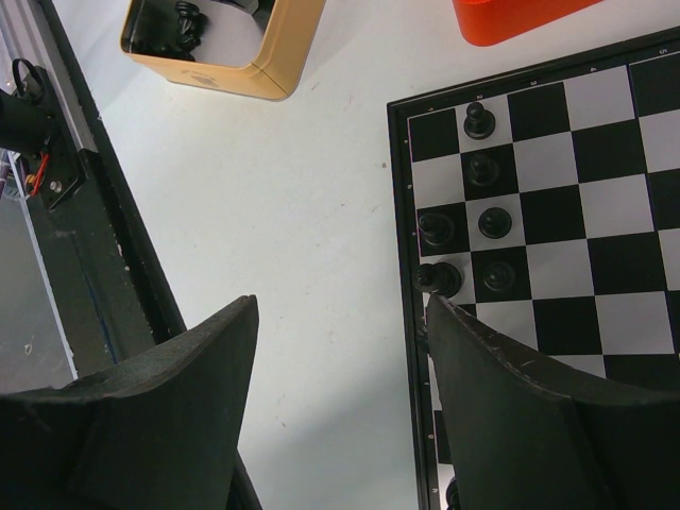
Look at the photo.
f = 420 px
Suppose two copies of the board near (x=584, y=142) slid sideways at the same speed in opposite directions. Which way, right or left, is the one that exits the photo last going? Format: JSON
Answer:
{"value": "left"}
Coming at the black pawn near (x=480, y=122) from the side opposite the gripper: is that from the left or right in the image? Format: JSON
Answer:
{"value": "right"}
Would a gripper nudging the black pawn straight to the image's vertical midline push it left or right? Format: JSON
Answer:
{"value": "left"}
